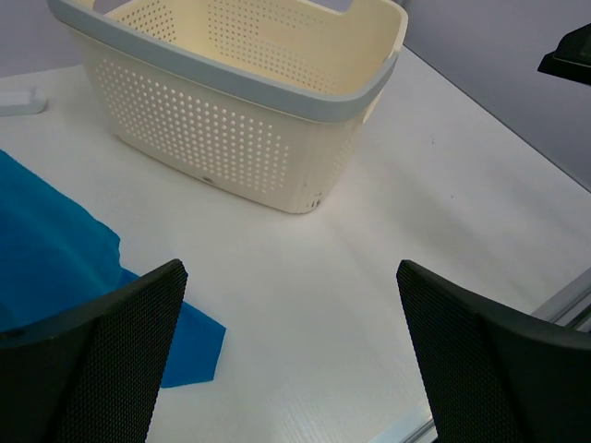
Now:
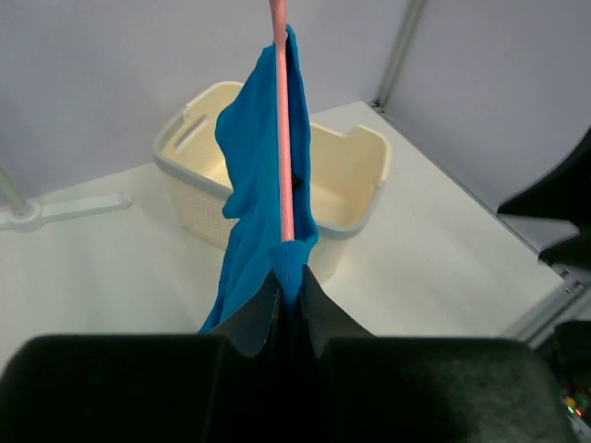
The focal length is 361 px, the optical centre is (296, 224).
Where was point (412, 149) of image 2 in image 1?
[430, 71]
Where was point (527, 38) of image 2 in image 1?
out of view
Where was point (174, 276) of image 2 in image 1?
[91, 197]
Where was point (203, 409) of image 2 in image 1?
on the gripper
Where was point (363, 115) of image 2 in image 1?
hidden
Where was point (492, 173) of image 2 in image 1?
[534, 99]
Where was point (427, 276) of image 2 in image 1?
[451, 215]
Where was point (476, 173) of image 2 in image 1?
[511, 102]
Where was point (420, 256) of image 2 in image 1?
[442, 190]
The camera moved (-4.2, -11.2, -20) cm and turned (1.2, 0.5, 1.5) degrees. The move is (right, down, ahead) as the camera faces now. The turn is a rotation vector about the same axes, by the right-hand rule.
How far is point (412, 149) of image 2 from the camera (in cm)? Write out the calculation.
Same point in image 1: (430, 71)
Lens distortion: small
With the camera's turn undone = (430, 71) rotated by (-1.2, -0.5, -1.5) degrees = (421, 77)
Disparity in y = 77 - 149 = -72 px
Pixels from centre = 77 - 224 = -147 px
Depth = (focal length * move down - pixels from centre * move ahead) / disparity = (361 * (-11.2) - (-147) * (-20)) / (-72) = (-4043.2 - 2940) / (-72) = -6983.2 / (-72) = 97.0 cm
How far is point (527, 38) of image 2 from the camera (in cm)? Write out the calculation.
Same point in image 1: out of view, so can't triangulate
Depth by eye: about 73.1 cm
